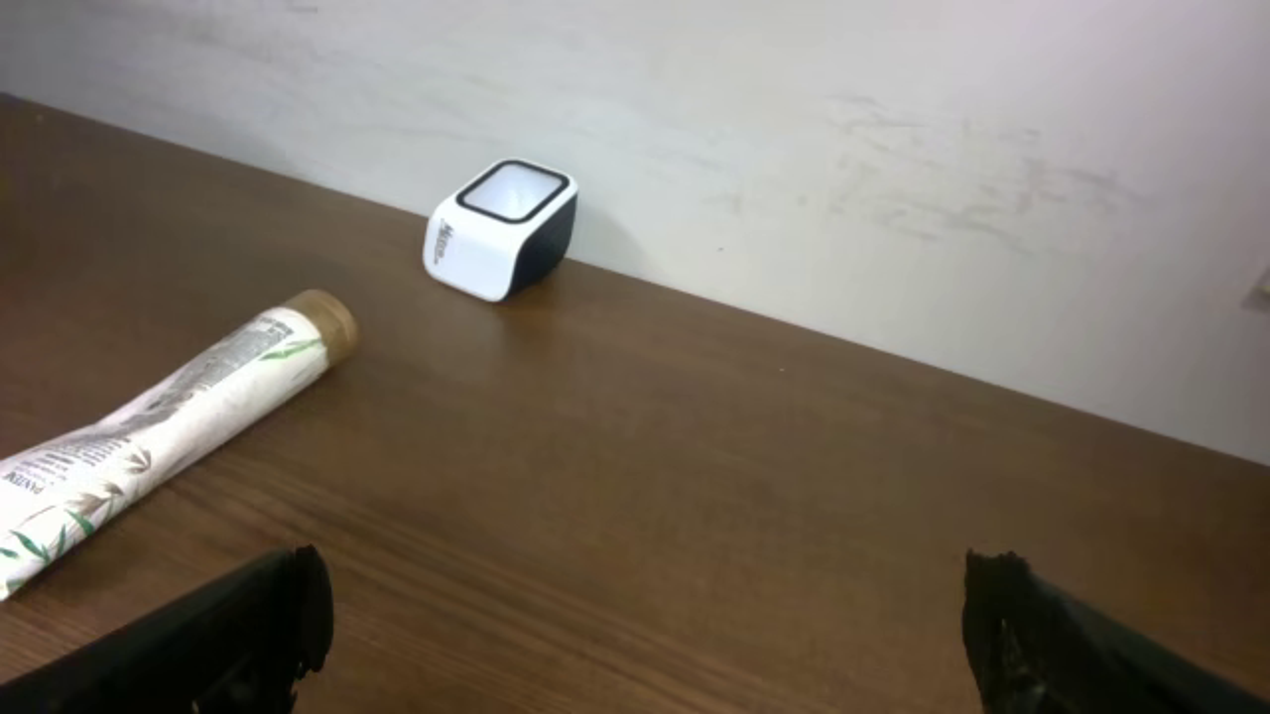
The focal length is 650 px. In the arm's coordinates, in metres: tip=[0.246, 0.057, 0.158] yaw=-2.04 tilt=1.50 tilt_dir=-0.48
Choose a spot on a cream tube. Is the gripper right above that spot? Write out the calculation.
Cream tube: pixel (82, 476)
Where the gripper would land: below the picture
Offset right in the picture ≈ -0.211 m
Offset up in the picture ≈ 0.143 m
Picture right, in the arm's axes = (cos(yaw), sin(yaw)) = (cos(-2.04), sin(-2.04)) = (-0.452, -0.892)
Picture up, in the arm's axes = (-sin(yaw), cos(yaw)) = (0.892, -0.452)
Move = offset right * picture right + offset up * picture up = -0.211 * (-0.452, -0.892) + 0.143 * (0.892, -0.452) = (0.223, 0.124) m
Target = tip + move = (0.246, 0.057) + (0.223, 0.124) = (0.469, 0.181) m
Length of the move = sqrt(0.223^2 + 0.124^2) = 0.255 m
Lined up (within 0.02 m)? 0.255 >= 0.02, so no
